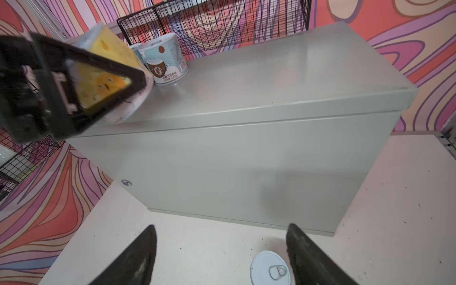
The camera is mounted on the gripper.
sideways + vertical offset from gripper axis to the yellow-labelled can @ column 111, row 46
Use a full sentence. The alignment correction needed for the yellow-labelled can @ column 111, row 46 in the gripper frame is 99 mm to the left and 95 mm up.
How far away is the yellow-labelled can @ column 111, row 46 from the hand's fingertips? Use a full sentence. The yellow-labelled can @ column 111, row 46 lies roughly 176 mm from the fingertips.
